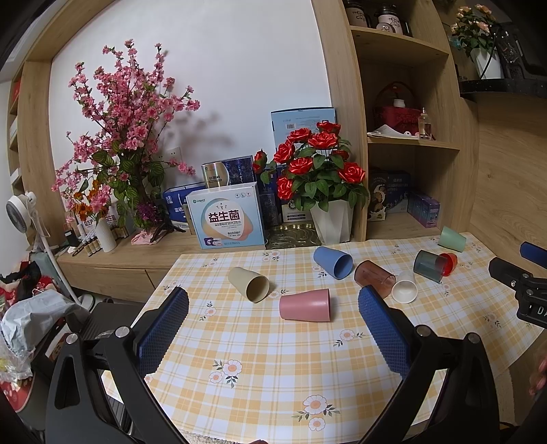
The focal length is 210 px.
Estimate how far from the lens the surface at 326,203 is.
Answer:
Approximately 60.2 centimeters.
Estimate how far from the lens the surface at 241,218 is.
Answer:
Approximately 78.3 centimeters.
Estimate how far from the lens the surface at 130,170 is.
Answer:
Approximately 80.7 centimeters.
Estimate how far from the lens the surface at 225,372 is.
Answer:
Approximately 33.0 centimeters.
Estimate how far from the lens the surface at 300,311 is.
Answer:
Approximately 40.9 centimeters.
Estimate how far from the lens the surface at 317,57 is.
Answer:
Approximately 71.5 centimeters.
